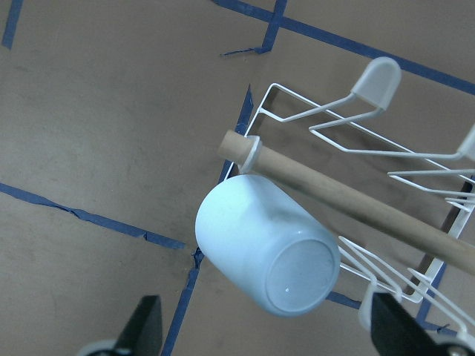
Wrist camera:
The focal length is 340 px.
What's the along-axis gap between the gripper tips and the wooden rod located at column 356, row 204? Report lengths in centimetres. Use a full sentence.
The approach depth from the fingertips to the wooden rod located at column 356, row 204 is about 1.2 centimetres.
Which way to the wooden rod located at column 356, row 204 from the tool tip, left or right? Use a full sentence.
To line up with the wooden rod located at column 356, row 204, the gripper must shift right.
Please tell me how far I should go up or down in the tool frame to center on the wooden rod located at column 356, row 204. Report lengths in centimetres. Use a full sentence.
The TCP, moving up or down in the gripper's frame to center on the wooden rod located at column 356, row 204, needs to go 4.5 centimetres up.
